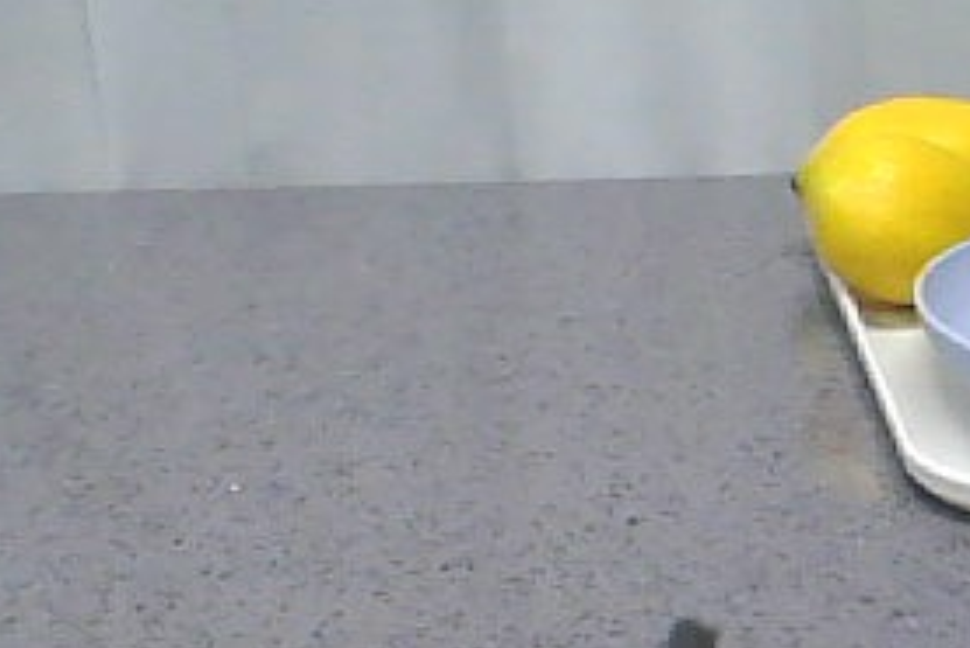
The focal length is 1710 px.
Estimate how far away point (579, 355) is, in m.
0.609
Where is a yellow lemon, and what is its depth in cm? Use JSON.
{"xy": [894, 197], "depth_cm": 59.5}
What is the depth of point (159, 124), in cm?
78.3
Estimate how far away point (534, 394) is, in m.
0.577
